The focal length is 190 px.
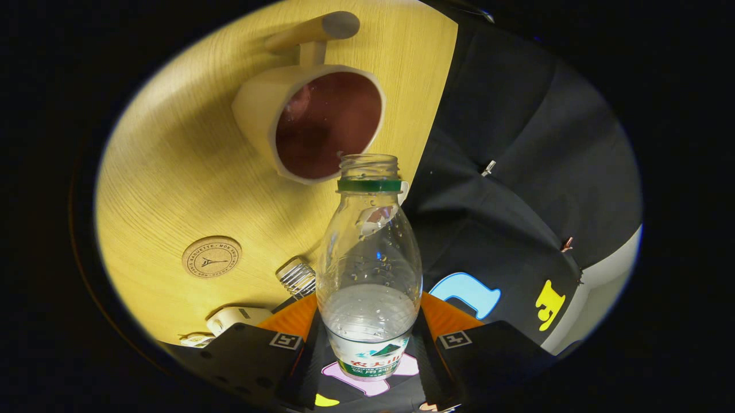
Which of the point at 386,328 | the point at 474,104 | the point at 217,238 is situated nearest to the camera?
the point at 386,328

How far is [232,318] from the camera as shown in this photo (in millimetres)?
237

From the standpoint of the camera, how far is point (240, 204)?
0.704ft

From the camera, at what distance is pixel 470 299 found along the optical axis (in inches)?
21.59

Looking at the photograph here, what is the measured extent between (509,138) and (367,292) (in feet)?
3.090

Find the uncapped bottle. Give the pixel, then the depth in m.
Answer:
(369, 269), 0.088 m

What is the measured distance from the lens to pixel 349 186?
9.0 centimetres

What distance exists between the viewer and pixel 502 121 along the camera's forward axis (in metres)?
0.592

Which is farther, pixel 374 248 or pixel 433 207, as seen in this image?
pixel 433 207

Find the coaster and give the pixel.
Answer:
(212, 256)

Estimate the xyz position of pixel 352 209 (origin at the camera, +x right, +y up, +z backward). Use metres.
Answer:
(-0.010, 0.003, -0.092)

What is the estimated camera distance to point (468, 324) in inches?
3.00

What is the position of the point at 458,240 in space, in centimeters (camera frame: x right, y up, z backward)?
(34.7, -12.3, -69.7)

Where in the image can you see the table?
(172, 172)

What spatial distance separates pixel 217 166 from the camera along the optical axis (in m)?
0.152

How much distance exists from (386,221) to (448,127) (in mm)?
981

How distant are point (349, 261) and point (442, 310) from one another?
0.069 metres

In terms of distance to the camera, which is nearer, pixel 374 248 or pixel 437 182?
pixel 374 248

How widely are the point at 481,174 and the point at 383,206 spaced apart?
99.5 cm

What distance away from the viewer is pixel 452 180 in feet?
2.872
